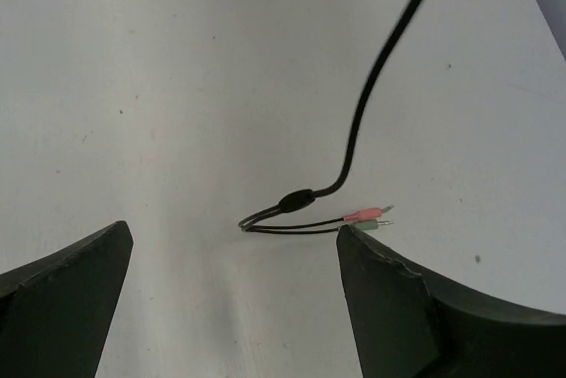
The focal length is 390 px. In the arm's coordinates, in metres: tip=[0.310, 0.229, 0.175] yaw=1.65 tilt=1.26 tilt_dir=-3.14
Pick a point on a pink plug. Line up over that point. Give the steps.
Pink plug: pixel (369, 214)
Where the gripper would land: (193, 285)
Offset right in the image ≈ 0.150 m
Offset up in the image ≈ 0.065 m
Image right, in the arm's axes = (cos(yaw), sin(yaw)) = (cos(1.65), sin(1.65)) = (-0.079, 0.997)
Image up, in the arm's axes = (-sin(yaw), cos(yaw)) = (-0.997, -0.079)
Move = offset right · image right + offset up · image up = 0.150 · (-0.079, 0.997) + 0.065 · (-0.997, -0.079) = (-0.077, 0.144) m
New position = tip + move = (0.310, 0.229) + (-0.077, 0.144) = (0.233, 0.373) m
Distance to move = √((-0.077)² + 0.144²) = 0.163 m
Lined up to begin with (within 0.02 m)? 0.163 ≥ 0.02, so no
